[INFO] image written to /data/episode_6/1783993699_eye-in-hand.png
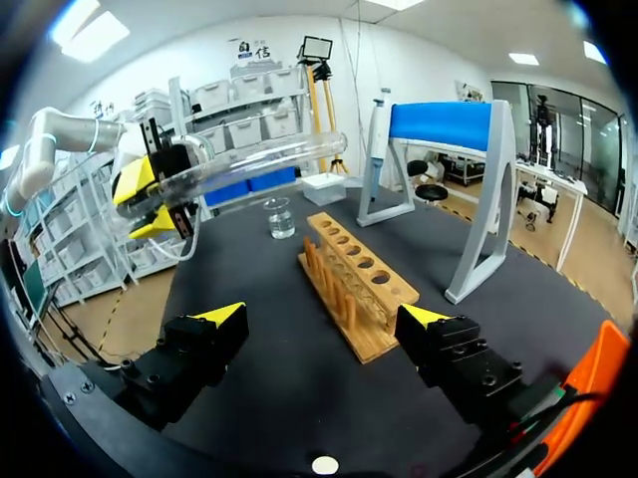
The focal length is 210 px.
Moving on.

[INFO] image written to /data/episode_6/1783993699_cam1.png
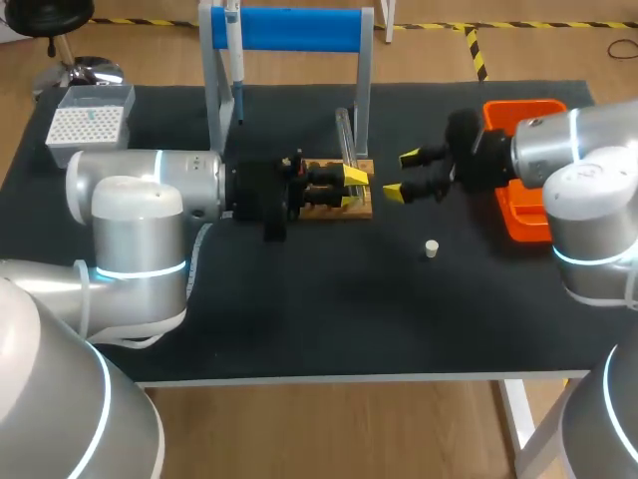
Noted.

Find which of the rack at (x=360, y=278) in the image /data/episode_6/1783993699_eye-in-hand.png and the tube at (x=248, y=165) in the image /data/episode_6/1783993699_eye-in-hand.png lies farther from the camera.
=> the rack
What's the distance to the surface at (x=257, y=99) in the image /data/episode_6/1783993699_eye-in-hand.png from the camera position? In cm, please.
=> 147 centimeters
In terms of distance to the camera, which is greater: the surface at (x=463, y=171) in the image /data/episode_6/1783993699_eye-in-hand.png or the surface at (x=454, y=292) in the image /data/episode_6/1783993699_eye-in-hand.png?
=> the surface at (x=463, y=171) in the image /data/episode_6/1783993699_eye-in-hand.png
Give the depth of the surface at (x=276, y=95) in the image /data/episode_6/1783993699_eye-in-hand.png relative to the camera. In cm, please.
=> 151 centimeters
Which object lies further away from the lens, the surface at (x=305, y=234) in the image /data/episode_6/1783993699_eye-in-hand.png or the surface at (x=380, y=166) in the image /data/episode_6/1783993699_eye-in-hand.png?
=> the surface at (x=305, y=234) in the image /data/episode_6/1783993699_eye-in-hand.png
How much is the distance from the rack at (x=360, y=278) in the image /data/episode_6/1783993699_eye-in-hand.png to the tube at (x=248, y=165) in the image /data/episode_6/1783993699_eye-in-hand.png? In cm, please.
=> 16 centimeters
